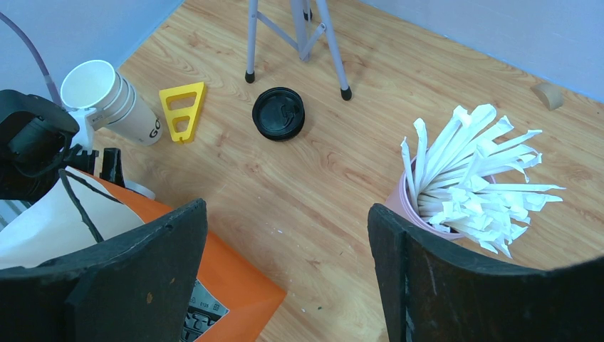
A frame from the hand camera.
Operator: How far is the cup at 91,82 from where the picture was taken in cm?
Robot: Depth: 46.2 centimeters.
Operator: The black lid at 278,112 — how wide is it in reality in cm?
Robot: Around 9.3 centimeters across.
